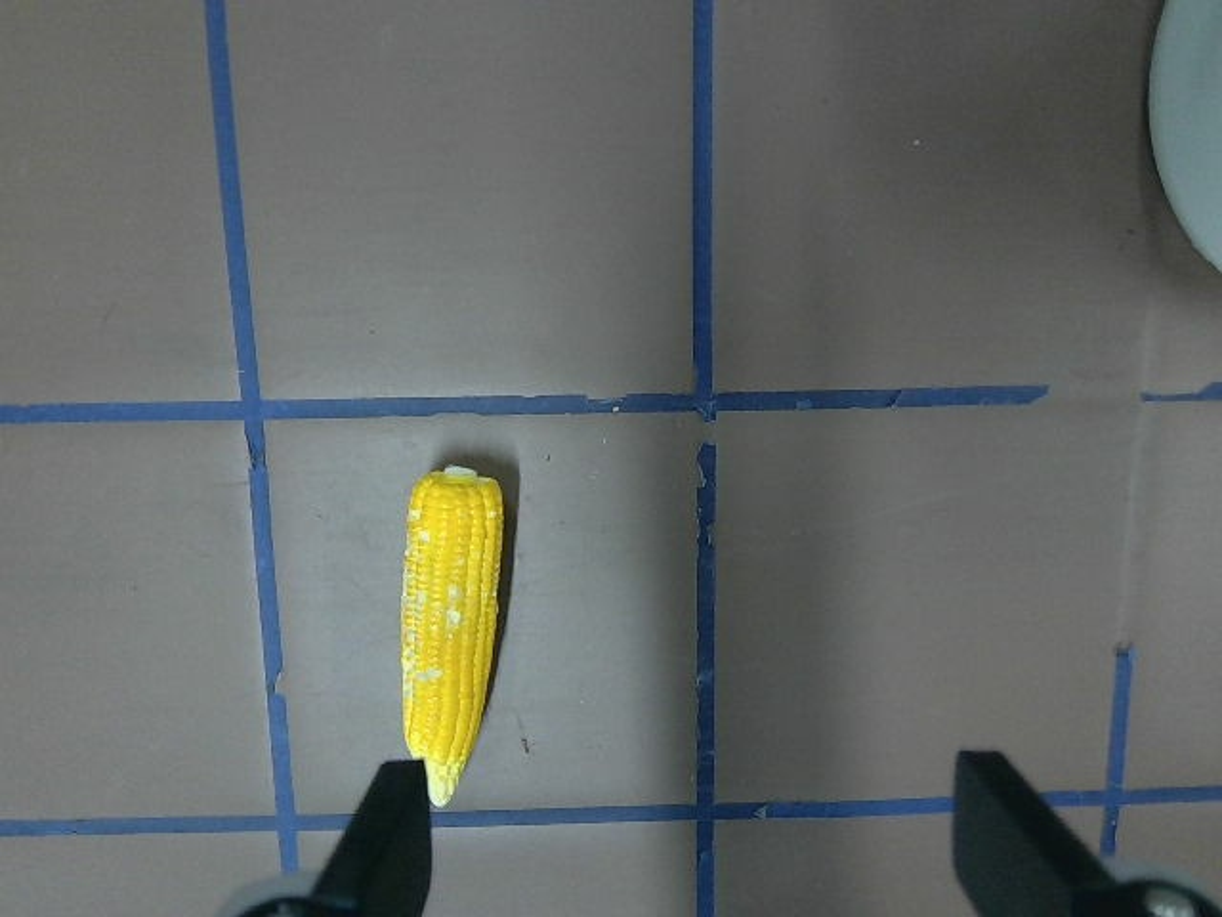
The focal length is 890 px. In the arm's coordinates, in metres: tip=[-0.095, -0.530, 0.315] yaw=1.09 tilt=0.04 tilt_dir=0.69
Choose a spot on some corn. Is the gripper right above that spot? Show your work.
Corn: at (455, 514)
Where the gripper would land: (623, 493)
Offset right in the image ≈ -0.083 m
Offset up in the image ≈ -0.001 m
Image right, in the arm's axes = (cos(yaw), sin(yaw)) = (cos(1.09), sin(1.09)) = (0.462, 0.887)
Image up, in the arm's axes = (-sin(yaw), cos(yaw)) = (-0.887, 0.462)
Move = offset right × image right + offset up × image up = -0.083 × (0.462, 0.887) + (-0.001) × (-0.887, 0.462) = (-0.037, -0.074) m
New position = tip + move = (-0.095, -0.530) + (-0.037, -0.074) = (-0.132, -0.604) m
Distance to move = √((-0.037)² + (-0.074)²) = 0.083 m
Lined up (within 0.02 m)? 0.083 ≥ 0.02, so no
